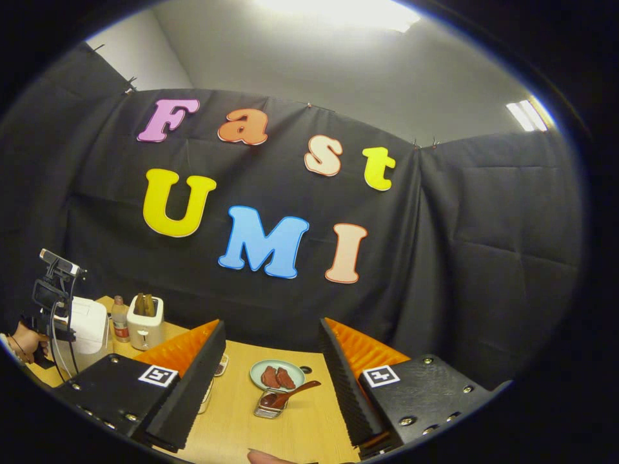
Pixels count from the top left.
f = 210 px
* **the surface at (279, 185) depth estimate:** 856 millimetres
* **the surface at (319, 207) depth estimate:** 903 millimetres
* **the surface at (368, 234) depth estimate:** 963 millimetres
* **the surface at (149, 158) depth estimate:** 647 millimetres
